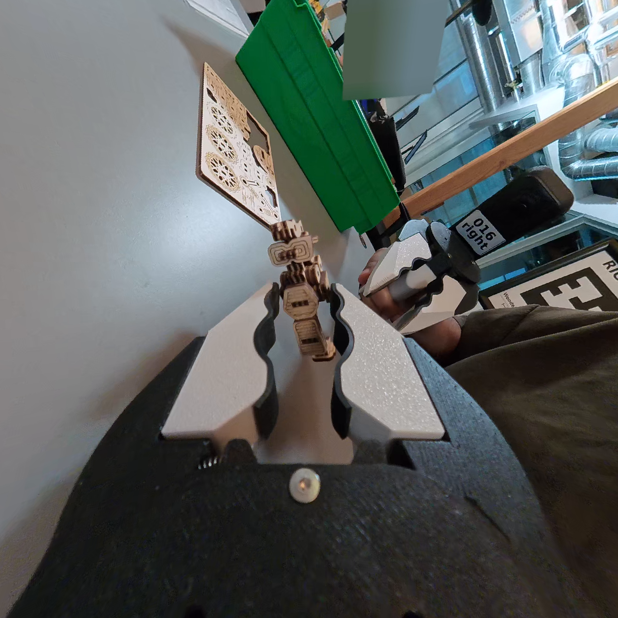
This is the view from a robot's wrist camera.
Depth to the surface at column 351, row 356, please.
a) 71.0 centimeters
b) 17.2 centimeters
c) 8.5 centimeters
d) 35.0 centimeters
c
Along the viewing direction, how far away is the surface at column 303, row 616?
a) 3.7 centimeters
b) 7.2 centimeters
a
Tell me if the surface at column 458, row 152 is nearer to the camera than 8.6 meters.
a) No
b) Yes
b
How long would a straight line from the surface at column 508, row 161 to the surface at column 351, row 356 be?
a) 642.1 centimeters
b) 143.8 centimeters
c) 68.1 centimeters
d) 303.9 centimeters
d
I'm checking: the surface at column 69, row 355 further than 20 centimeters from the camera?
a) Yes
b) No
b
